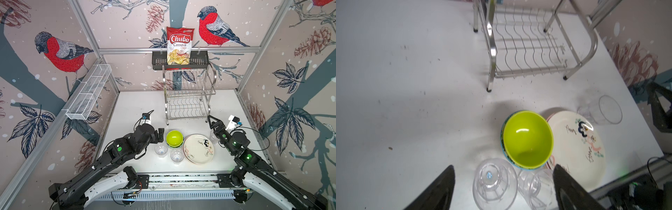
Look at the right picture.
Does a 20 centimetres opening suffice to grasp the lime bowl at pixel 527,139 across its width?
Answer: yes
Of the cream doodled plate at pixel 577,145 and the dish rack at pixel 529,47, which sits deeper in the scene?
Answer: the dish rack
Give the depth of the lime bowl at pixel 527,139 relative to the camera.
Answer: 29.2 centimetres
